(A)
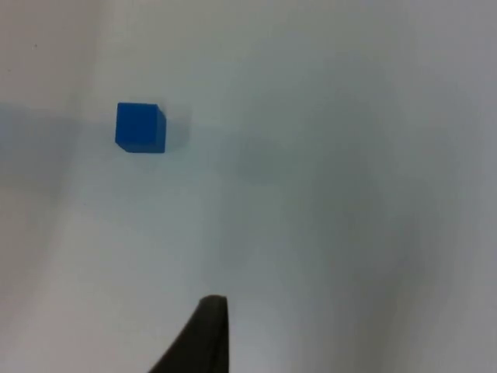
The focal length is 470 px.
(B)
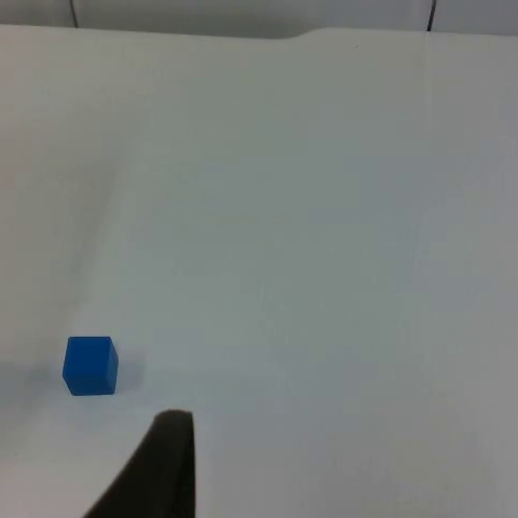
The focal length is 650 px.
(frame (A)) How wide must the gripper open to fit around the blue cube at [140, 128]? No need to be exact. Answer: 4cm or so.
